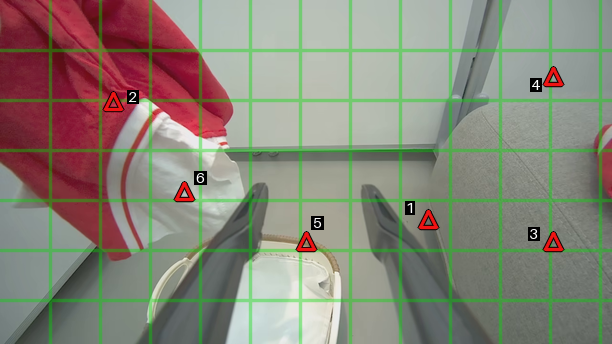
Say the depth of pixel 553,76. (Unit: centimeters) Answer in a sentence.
The camera is separated from pixel 553,76 by 55.6 cm.
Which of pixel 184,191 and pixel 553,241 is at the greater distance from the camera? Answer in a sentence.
Of the pair pixel 184,191 and pixel 553,241, the one farther out is pixel 553,241.
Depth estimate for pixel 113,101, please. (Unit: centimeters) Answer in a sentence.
The scene depth at pixel 113,101 is 14.7 cm.
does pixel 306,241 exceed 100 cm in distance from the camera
No
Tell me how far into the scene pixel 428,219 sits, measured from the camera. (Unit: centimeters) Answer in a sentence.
Pixel 428,219 has a depth from the camera of 61.0 cm.
